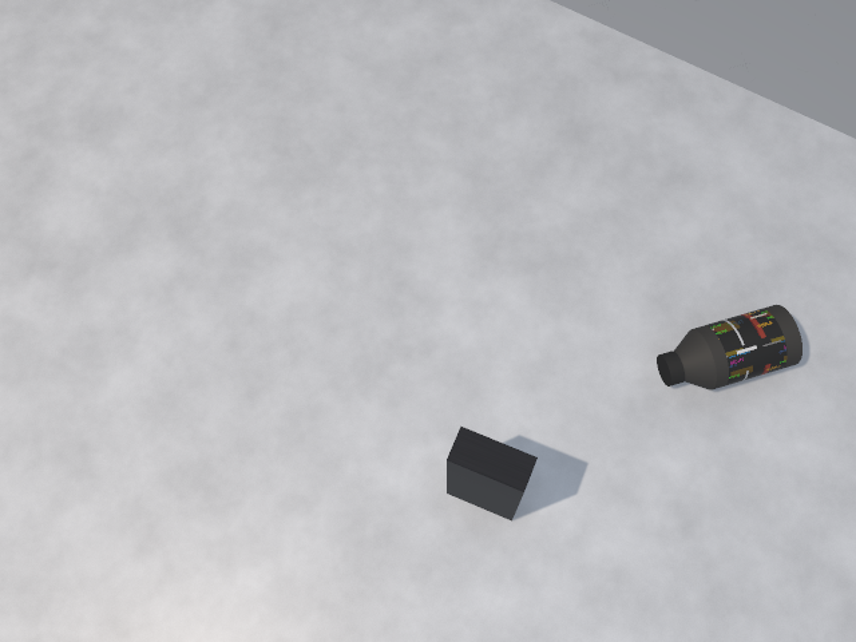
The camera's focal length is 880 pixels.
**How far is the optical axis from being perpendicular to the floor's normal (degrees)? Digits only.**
69

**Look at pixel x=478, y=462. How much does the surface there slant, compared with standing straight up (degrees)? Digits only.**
90

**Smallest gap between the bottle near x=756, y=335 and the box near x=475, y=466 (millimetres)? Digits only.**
160

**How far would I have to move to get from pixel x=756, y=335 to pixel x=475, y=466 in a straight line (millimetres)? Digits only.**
296

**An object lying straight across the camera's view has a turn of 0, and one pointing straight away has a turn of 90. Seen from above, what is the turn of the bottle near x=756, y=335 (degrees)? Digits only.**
17

